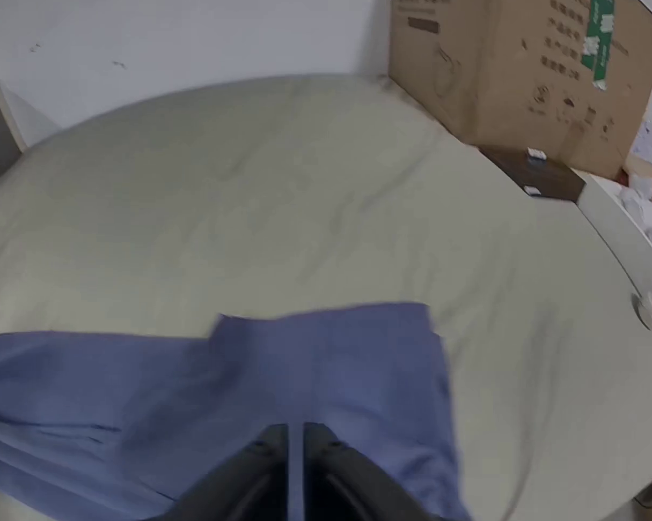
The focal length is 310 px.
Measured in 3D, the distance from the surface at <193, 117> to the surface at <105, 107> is 24.2 inches.
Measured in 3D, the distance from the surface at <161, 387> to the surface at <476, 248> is 13.6 inches.
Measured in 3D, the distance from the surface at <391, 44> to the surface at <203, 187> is 34.6 inches.
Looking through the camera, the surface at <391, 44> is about 34.1 inches away.
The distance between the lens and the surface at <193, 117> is 25.1 inches.
